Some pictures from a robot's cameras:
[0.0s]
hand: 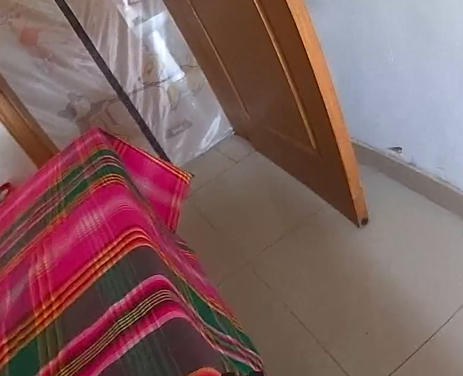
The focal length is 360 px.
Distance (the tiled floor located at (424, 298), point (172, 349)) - 85.8cm
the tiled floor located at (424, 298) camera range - 80.7cm
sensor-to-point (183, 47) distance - 170.8cm
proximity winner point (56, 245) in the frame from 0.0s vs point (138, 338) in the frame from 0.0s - point (138, 338) in the frame from 0.0s
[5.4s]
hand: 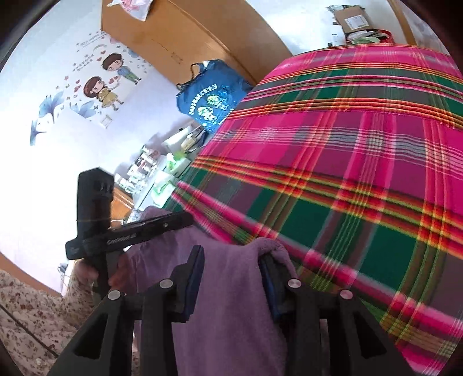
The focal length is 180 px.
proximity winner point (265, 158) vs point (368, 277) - point (368, 277)
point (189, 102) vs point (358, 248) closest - point (358, 248)
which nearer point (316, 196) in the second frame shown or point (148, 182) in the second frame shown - point (316, 196) in the second frame shown
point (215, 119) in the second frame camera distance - 69.3cm
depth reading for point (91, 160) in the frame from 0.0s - 44.2cm
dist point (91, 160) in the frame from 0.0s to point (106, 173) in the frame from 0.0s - 8.2cm
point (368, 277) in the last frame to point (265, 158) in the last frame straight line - 17.3cm
